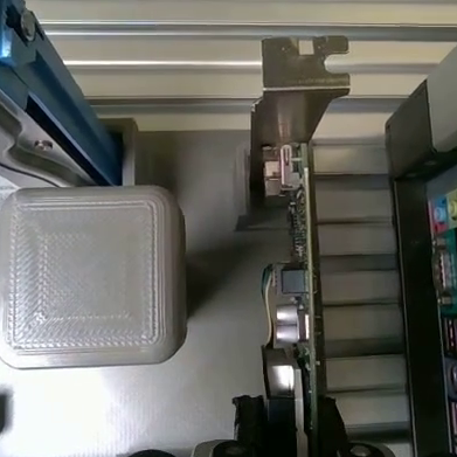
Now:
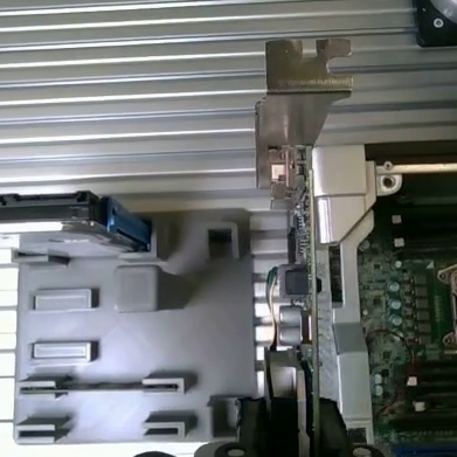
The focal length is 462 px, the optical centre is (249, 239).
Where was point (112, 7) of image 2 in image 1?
out of view
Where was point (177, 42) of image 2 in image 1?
out of view
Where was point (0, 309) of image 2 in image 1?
out of view
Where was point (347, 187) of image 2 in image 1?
out of view
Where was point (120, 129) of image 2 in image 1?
out of view
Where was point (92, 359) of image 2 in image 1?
out of view
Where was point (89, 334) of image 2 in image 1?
out of view
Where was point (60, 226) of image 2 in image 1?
out of view
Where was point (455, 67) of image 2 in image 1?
out of view
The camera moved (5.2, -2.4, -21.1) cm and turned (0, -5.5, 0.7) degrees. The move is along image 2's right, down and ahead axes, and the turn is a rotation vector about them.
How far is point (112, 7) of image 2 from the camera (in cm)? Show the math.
Same point in image 1: out of view, so can't triangulate
Depth ≈ 47.4 cm
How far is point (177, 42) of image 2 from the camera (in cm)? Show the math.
Same point in image 1: out of view, so can't triangulate
Depth ≈ 46.5 cm
